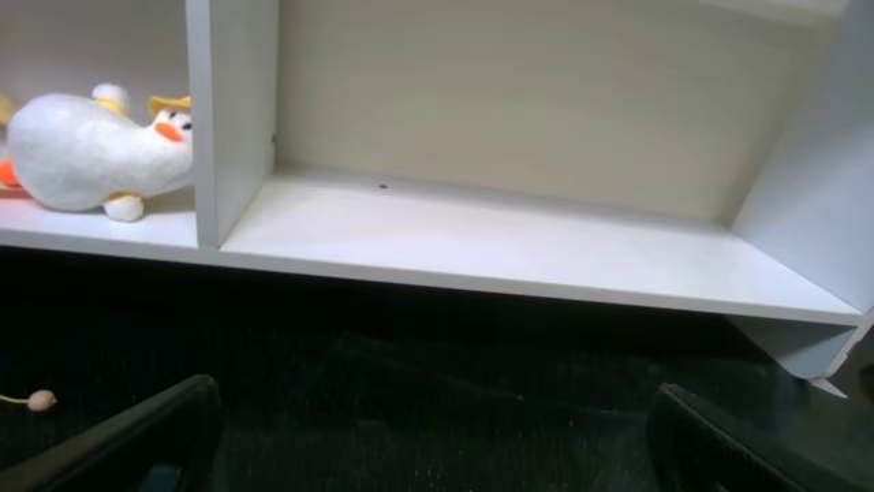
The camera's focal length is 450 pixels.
Prompt: In which lateral direction, left or right, does the white plush duck sit relative to the gripper?
Response: left

Prompt: How far forward until the jaws are level with the white plush duck, in m? Digits only.
Response: 0.193

